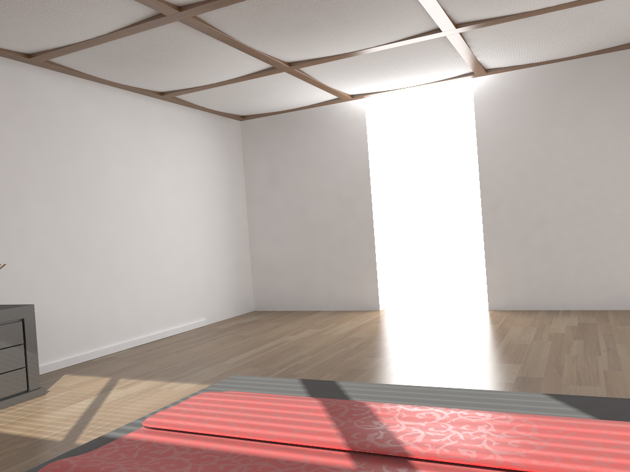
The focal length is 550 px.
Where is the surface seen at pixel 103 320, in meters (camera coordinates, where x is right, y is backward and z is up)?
(-1.87, -4.81, -0.75)

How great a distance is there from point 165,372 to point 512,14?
3571 millimetres

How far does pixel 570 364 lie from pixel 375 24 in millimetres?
2568

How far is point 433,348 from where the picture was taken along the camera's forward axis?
4.16 m

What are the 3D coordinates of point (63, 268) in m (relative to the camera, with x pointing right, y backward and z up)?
(-2.07, -4.48, -0.27)

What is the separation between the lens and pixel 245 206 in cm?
696

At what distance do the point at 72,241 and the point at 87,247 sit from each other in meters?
0.17

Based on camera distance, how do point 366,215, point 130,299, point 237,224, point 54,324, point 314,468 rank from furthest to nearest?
point 237,224, point 366,215, point 130,299, point 54,324, point 314,468

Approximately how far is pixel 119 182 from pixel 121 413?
261cm

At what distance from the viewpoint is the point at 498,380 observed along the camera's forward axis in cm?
321

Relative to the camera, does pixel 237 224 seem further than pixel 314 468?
Yes

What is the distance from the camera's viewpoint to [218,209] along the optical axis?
645 cm

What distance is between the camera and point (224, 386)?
235 centimetres

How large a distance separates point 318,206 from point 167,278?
1.99 m

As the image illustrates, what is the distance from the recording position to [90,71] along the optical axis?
437cm

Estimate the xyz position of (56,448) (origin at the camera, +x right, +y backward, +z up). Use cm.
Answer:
(-124, -262, -102)

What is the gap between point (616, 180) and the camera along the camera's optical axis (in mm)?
5159

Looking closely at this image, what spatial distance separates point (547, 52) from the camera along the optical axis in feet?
15.2

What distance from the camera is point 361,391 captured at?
2141 mm

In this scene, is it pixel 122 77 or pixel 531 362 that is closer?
pixel 531 362

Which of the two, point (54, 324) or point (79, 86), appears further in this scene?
point (79, 86)

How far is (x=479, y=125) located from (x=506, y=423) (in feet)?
15.2

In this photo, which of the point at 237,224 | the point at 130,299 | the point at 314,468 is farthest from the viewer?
the point at 237,224
